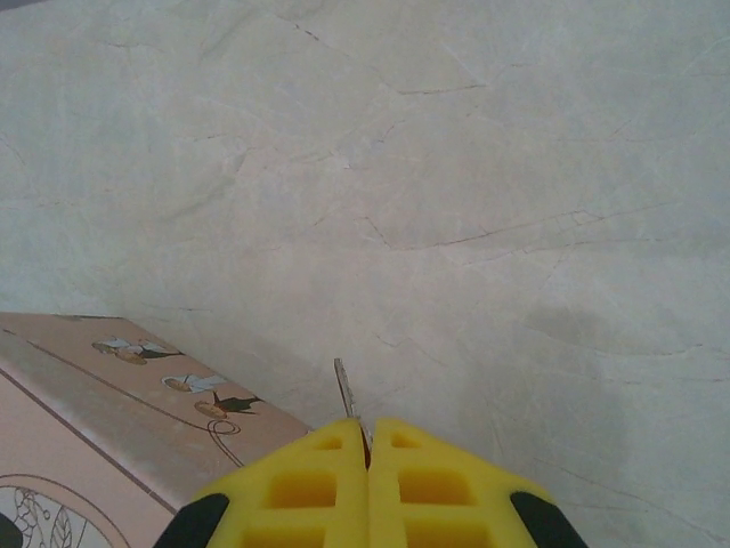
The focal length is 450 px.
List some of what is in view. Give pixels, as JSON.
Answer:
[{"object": "key", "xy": [348, 397]}]

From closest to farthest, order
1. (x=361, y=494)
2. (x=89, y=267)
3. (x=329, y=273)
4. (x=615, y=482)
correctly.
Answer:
(x=361, y=494) < (x=615, y=482) < (x=329, y=273) < (x=89, y=267)

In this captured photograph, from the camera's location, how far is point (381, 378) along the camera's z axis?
183 millimetres

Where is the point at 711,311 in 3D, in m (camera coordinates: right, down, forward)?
(0.114, 0.012, 0.144)

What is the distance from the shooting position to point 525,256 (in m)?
0.168

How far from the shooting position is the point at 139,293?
0.240 metres

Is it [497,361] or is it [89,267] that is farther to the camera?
[89,267]

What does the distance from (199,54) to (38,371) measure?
187mm

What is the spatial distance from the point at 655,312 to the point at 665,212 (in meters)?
0.034

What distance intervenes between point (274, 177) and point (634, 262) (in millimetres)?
156

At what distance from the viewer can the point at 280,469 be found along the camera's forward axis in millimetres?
71

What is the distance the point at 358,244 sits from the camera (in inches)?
7.65

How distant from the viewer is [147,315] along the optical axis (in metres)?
0.236

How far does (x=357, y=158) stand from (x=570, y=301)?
10.6 cm

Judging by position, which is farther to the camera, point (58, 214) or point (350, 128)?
point (58, 214)

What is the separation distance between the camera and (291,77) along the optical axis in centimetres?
21.9

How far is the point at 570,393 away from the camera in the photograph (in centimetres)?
15.7

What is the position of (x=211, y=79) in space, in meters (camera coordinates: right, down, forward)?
(-0.079, -0.105, 0.239)
